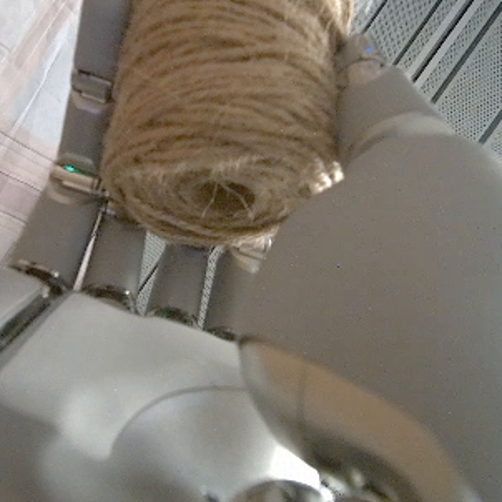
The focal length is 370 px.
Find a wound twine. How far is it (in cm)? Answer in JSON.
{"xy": [231, 68], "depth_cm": 8.4}
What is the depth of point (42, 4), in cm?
49.8
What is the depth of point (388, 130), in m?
0.080
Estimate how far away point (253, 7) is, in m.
0.087
